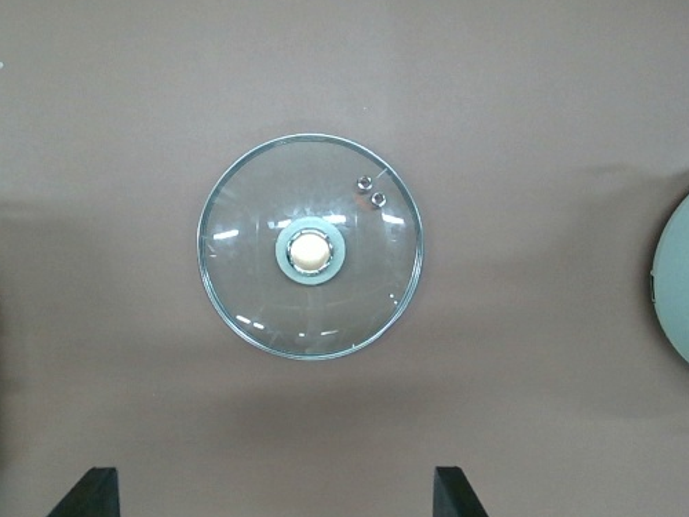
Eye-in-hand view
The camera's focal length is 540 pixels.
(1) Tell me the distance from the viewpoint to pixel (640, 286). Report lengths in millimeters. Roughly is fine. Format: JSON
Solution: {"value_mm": 597}
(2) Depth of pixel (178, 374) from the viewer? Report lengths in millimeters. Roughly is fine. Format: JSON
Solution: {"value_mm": 572}
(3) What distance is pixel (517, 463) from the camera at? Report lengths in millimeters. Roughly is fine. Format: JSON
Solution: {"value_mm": 605}
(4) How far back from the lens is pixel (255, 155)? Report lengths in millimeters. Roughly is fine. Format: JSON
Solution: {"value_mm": 556}
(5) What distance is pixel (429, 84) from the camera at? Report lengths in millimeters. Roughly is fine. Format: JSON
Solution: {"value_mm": 564}
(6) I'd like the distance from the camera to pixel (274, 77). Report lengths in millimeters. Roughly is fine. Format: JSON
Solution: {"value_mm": 554}
